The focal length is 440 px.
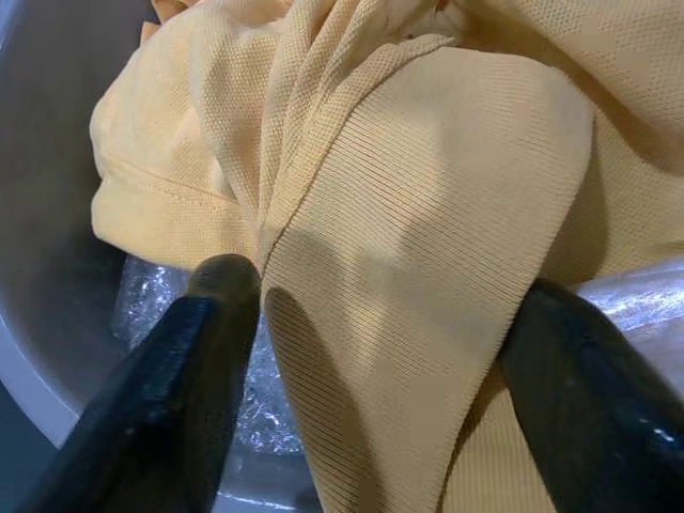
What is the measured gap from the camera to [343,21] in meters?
0.101

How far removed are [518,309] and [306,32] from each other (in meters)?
0.080

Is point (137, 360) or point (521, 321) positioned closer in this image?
point (137, 360)

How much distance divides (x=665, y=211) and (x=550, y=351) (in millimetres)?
61

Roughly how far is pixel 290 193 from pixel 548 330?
63 millimetres

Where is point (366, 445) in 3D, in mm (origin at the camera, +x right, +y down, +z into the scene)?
(4, 40, 91)

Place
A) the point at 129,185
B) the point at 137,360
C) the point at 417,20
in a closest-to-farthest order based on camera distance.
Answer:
the point at 137,360 < the point at 417,20 < the point at 129,185

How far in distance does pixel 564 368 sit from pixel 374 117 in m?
0.065

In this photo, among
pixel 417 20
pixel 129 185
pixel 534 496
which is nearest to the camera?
pixel 534 496

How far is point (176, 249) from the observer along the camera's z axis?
143mm

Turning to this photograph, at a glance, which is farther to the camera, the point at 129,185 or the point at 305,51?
the point at 129,185

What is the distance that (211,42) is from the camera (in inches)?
4.63

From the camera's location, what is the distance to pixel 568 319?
74mm

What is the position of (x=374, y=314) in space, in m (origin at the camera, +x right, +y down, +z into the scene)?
(0.006, 0.013, 0.095)

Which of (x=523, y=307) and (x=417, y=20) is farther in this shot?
(x=417, y=20)

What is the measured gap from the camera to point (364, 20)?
10.0 centimetres

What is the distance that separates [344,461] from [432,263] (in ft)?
0.149

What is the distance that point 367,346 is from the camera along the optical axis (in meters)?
0.094

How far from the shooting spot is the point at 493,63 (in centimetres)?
10.2

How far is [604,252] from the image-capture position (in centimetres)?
11.0

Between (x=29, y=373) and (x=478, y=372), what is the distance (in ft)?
0.440

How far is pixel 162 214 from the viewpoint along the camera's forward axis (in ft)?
0.479

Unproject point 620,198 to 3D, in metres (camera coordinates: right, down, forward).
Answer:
(0.069, -0.014, 0.108)
